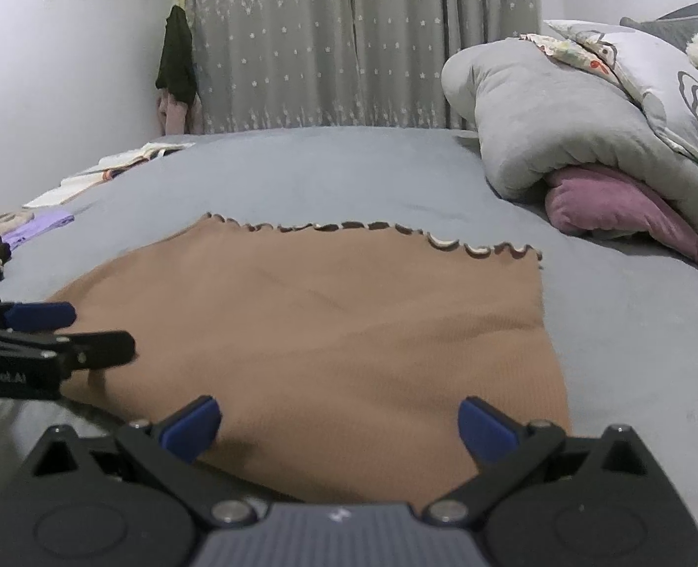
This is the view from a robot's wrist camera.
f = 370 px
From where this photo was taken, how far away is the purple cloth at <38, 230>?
Estimated at 20.8 in.
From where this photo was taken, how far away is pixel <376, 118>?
Estimated at 87.0 in.
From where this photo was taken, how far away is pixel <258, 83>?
Estimated at 87.0 in.
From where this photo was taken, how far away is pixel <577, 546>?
Estimated at 1.5 in.
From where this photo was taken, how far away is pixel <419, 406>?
Estimated at 5.8 in.
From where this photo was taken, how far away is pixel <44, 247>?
Estimated at 17.7 in.
